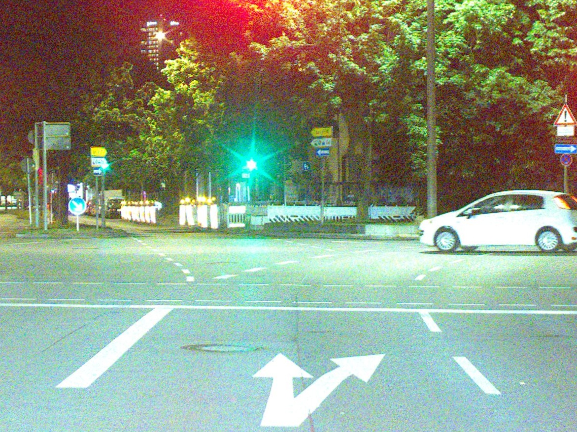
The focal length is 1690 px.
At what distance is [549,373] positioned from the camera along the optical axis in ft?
49.2

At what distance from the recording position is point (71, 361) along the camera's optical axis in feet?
50.8

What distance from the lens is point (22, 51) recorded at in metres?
76.1

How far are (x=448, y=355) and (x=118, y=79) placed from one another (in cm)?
6132

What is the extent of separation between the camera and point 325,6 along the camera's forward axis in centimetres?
5848

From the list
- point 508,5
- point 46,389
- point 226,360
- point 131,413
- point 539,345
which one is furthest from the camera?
point 508,5

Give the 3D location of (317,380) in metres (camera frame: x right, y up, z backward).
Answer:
(0.24, -1.38, -14.19)

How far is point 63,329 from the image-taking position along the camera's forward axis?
1923 cm

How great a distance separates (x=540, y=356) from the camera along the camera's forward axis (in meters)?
16.5

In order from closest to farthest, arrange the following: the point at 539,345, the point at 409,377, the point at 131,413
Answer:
the point at 131,413 < the point at 409,377 < the point at 539,345

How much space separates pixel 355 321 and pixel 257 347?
152 inches

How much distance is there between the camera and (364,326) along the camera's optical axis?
2010 centimetres

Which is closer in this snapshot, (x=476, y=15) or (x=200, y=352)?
(x=200, y=352)

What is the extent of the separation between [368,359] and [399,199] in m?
53.2

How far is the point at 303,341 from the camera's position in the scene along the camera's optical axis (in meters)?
17.9

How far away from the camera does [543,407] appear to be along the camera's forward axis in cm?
1265

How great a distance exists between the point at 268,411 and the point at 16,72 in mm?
67856

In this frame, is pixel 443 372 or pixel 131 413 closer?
pixel 131 413

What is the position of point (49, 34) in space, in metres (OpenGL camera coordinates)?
(-10.83, 8.16, -76.25)

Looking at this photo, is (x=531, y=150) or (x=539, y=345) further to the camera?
(x=531, y=150)

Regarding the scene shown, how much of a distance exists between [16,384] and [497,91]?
1898 inches

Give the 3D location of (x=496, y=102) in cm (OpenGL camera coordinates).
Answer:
(771, 420, -6291)

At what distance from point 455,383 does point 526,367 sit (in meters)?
1.54
